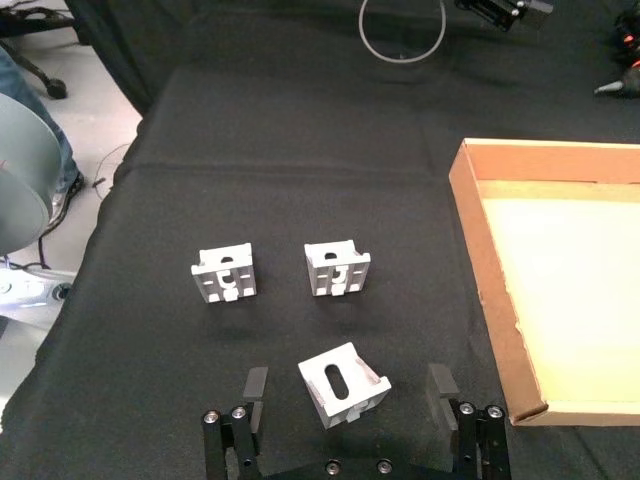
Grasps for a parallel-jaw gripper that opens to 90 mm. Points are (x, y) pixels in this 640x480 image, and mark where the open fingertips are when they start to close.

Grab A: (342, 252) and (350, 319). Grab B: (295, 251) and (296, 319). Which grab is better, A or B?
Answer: A

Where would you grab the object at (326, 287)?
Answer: [[335, 252], [339, 319]]

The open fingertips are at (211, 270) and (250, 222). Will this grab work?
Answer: No

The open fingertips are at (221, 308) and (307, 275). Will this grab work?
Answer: No

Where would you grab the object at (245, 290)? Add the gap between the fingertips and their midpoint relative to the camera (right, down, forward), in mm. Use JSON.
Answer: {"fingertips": [[184, 307], [271, 271]], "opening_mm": 59, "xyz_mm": [-58, 31, 253]}

